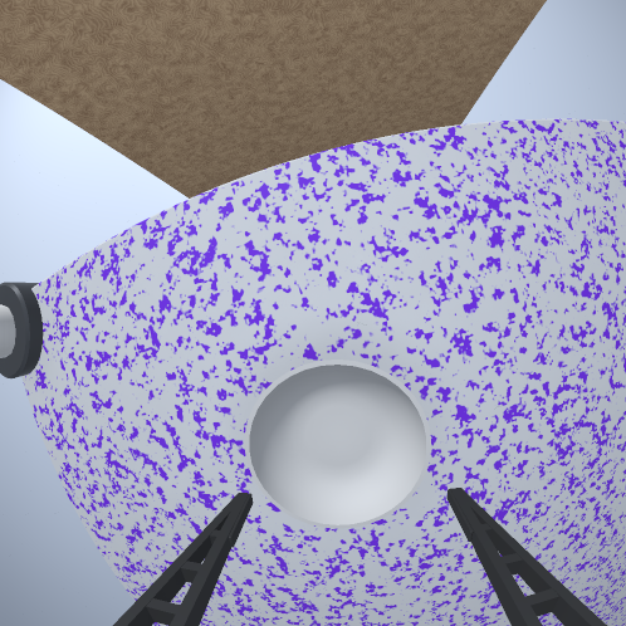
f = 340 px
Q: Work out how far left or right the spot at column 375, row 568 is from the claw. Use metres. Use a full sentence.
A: I need to move sideways to line up with the spot at column 375, row 568, and the move is 0.022 m to the right.
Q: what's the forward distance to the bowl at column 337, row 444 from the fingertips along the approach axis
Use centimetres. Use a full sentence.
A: Moving straight along its axis, the tool tip reaches the level of the bowl at column 337, row 444 after 10.6 cm.
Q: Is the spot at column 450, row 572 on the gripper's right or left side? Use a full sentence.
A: The side of the gripper that the spot at column 450, row 572 is on is the right.
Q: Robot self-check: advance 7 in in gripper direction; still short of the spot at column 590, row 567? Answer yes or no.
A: no
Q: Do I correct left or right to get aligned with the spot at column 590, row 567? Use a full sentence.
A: The side of the gripper that the spot at column 590, row 567 is on is the right.
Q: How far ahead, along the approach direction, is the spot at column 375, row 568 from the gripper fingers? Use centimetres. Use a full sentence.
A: Measured along the approach axis, the fingertips are short of the spot at column 375, row 568 by 10.9 cm.
